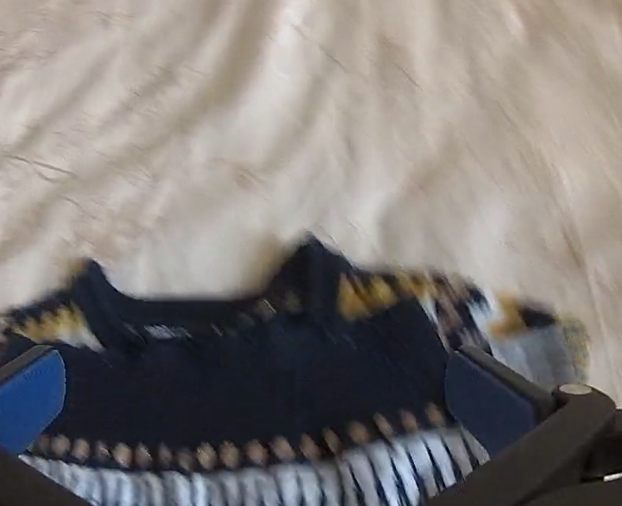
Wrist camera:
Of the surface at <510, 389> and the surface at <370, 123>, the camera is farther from the surface at <370, 123>.
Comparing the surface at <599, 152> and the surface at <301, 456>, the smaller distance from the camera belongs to the surface at <301, 456>.
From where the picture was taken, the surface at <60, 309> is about 15.5 inches away.
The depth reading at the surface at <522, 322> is 12.9 inches.
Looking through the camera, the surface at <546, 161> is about 14.4 inches away.
